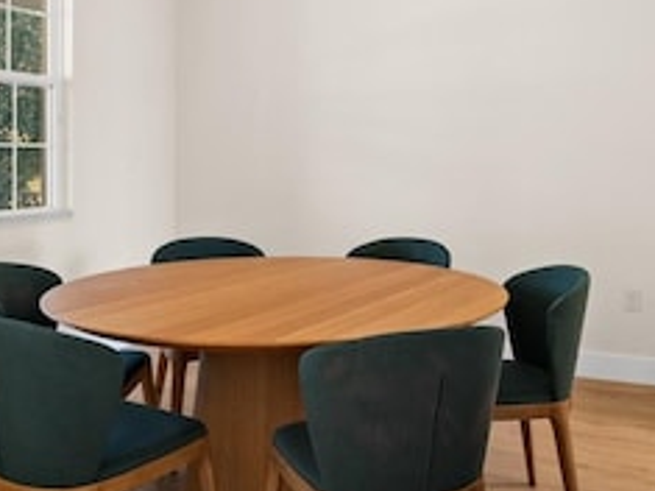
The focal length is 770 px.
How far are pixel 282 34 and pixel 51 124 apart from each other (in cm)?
153

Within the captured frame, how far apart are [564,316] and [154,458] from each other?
126cm

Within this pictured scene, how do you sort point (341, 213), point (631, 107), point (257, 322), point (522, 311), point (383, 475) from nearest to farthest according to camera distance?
point (383, 475)
point (257, 322)
point (522, 311)
point (631, 107)
point (341, 213)

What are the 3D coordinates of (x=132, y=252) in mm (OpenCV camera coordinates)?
(-1245, 19, 5036)

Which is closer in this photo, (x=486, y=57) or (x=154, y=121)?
(x=486, y=57)

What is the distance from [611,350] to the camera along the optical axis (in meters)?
4.29

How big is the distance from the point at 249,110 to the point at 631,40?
7.90 ft

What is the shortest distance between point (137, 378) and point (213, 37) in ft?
9.60

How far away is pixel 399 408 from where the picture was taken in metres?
1.77

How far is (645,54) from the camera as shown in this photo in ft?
13.1

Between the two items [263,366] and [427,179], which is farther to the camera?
[427,179]

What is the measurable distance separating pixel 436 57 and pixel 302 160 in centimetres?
109

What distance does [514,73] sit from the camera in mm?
4305

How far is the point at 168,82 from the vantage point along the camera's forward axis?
5.26 m

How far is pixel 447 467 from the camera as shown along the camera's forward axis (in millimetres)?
1859

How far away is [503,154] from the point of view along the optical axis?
4.39m

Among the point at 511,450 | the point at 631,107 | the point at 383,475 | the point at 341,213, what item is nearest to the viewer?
the point at 383,475

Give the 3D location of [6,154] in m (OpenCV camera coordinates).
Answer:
(-1.73, -0.51, 4.20)

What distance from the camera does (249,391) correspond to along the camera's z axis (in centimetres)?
246

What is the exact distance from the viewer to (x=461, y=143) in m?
4.49

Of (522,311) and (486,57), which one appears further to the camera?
(486,57)

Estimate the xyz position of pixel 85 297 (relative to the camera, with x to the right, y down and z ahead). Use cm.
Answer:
(-76, 15, 250)

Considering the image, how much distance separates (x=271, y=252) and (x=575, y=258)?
6.33 ft
